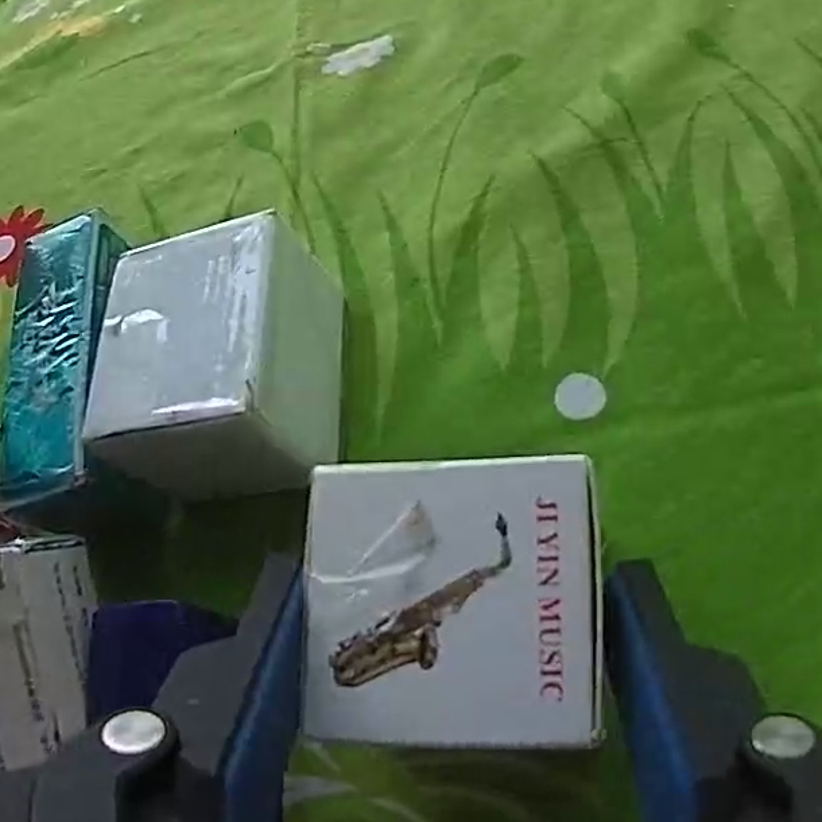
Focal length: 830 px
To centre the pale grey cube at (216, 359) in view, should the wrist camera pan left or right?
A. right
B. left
B. left
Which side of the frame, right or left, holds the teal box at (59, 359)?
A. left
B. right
A. left
